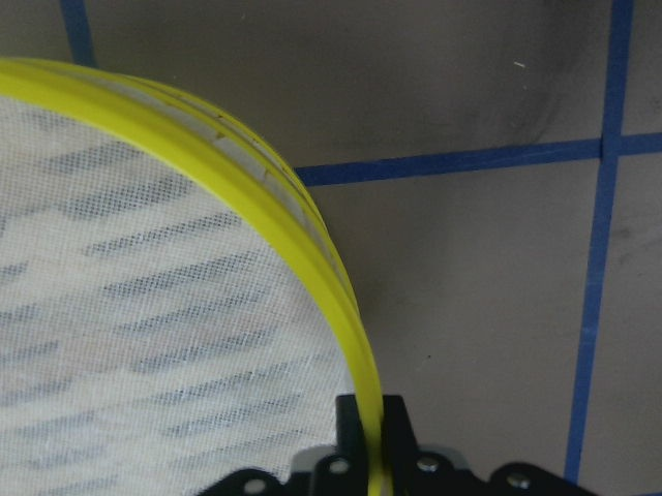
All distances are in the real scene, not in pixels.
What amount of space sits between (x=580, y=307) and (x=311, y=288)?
7.98 inches

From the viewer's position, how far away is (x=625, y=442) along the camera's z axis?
29.8cm

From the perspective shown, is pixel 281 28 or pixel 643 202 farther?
pixel 643 202

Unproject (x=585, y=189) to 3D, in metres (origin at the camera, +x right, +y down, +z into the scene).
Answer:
(0.126, -0.028, 0.242)

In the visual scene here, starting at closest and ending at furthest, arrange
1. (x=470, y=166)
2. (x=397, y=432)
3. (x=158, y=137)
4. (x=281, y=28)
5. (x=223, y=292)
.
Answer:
1. (x=158, y=137)
2. (x=397, y=432)
3. (x=223, y=292)
4. (x=281, y=28)
5. (x=470, y=166)

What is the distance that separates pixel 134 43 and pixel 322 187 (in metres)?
0.10

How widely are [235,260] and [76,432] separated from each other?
8.6 cm

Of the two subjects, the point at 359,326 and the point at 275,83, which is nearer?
the point at 359,326

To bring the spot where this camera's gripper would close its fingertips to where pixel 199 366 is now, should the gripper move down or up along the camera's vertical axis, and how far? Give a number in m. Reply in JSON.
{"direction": "up", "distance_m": 0.019}

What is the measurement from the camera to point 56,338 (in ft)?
0.51

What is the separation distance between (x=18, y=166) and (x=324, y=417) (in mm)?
125

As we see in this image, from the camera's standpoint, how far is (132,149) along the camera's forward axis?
13.4cm

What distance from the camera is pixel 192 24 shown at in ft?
0.68

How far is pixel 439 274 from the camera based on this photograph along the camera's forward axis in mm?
252

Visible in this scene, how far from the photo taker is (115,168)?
0.14 meters

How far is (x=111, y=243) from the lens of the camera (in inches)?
5.70

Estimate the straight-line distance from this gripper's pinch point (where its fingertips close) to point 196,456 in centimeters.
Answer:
6.6

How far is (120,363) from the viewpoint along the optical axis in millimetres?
159

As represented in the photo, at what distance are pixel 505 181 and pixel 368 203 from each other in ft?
0.23

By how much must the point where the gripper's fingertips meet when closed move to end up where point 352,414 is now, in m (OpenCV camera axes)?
(-0.006, -0.009, -0.018)

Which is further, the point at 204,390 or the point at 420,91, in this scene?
the point at 420,91

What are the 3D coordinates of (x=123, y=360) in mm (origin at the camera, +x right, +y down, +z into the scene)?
(-71, 38, 158)

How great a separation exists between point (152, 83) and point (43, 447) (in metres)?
0.14

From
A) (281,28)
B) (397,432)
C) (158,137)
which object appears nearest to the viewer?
(158,137)

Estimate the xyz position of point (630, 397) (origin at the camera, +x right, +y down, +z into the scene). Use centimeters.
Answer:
(17.7, 9.2, 28.7)

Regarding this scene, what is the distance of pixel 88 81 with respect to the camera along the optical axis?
0.11 metres

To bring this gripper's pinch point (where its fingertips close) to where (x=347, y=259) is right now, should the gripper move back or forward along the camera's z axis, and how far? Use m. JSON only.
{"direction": "forward", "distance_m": 0.087}
